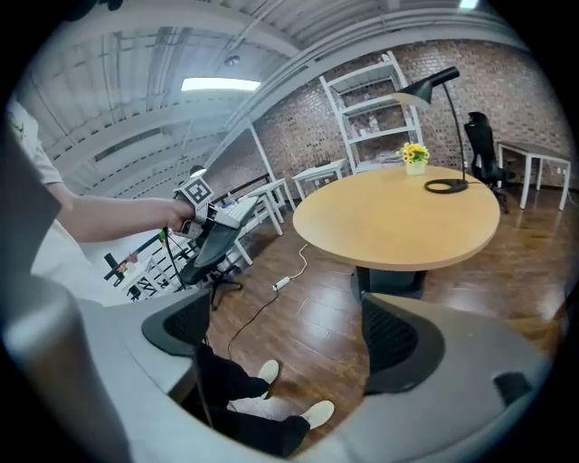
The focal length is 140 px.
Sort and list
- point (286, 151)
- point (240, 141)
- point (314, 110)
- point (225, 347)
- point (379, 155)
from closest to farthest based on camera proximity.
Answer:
point (225, 347) → point (379, 155) → point (314, 110) → point (286, 151) → point (240, 141)

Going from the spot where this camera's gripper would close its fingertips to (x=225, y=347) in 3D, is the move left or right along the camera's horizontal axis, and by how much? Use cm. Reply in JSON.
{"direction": "left", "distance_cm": 65.9}

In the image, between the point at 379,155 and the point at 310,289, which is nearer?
the point at 310,289

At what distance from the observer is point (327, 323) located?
1.011 metres

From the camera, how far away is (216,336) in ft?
4.063

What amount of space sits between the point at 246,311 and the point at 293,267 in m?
0.819

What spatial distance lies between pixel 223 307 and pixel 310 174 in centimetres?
255.8

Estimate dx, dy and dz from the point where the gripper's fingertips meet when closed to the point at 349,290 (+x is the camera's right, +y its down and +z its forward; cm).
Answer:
(59.0, 53.8, 107.8)

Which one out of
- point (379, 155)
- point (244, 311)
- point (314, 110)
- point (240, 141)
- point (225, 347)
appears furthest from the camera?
point (240, 141)

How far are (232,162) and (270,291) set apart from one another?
5.194 metres

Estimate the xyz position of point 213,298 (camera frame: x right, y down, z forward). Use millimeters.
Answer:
(-1174, 1079, 1823)

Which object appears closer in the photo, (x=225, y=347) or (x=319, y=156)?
(x=225, y=347)

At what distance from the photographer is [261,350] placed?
3.233ft

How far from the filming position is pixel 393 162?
1.643 metres

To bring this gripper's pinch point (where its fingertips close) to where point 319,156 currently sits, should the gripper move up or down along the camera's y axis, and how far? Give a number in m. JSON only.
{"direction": "up", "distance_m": 1.825}

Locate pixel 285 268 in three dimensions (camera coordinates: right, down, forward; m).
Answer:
(-0.049, 0.542, 1.859)

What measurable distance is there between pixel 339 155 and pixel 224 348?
3851 mm

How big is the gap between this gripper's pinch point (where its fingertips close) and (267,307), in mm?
1551

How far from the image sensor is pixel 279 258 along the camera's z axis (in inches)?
83.41

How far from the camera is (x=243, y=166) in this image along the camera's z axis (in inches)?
184.65

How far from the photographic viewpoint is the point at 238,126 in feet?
12.270

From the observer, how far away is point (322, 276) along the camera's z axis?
1.478 m

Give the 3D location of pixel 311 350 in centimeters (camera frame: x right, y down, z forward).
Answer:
(17.9, 95.6, 86.0)

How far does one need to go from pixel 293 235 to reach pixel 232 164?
172.34 inches

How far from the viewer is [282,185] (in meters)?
4.210

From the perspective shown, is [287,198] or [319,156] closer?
[319,156]

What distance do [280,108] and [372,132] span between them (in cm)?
239.1
